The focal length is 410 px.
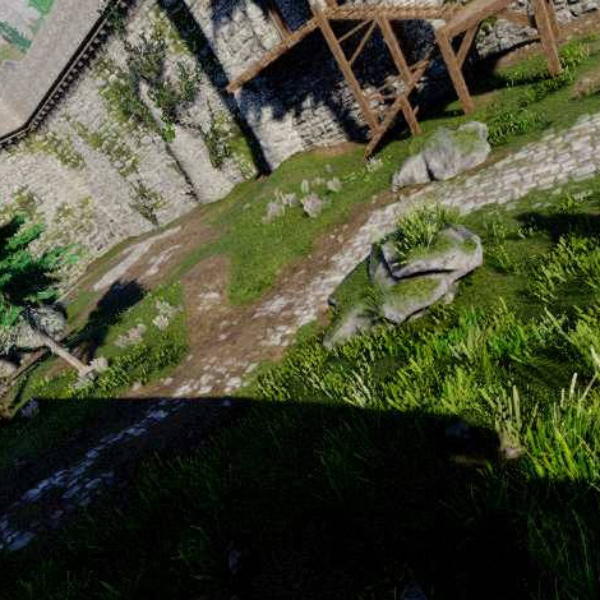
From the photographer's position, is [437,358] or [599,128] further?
[599,128]

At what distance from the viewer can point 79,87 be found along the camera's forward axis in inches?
1289

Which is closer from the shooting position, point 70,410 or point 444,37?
point 70,410

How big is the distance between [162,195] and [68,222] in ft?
33.7

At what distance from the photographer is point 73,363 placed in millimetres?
16434

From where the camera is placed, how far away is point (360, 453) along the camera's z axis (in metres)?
5.19

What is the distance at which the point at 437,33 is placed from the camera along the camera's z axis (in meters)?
14.8

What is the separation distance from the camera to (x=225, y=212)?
29746 mm

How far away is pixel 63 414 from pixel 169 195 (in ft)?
92.6

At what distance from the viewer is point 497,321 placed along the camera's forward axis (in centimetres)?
667

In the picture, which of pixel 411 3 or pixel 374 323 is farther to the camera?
pixel 411 3

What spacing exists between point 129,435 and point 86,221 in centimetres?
3685

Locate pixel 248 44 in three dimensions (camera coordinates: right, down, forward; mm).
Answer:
(-2742, -13595, 21916)

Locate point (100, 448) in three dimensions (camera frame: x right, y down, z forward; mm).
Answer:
(-4815, 3592, 9837)

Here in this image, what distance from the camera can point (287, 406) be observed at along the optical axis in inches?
320

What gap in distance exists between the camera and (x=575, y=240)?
25.0 feet

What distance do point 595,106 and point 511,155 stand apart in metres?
2.32

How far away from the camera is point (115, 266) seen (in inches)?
1333

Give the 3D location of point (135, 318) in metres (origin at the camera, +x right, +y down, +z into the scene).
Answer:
(-7.05, 0.81, 17.62)

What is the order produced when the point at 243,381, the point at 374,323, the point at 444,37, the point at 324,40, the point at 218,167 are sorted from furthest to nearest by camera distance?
the point at 218,167, the point at 324,40, the point at 444,37, the point at 243,381, the point at 374,323

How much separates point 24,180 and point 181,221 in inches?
669

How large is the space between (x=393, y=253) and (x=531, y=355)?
12.8 feet

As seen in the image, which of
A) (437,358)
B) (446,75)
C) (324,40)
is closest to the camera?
(437,358)
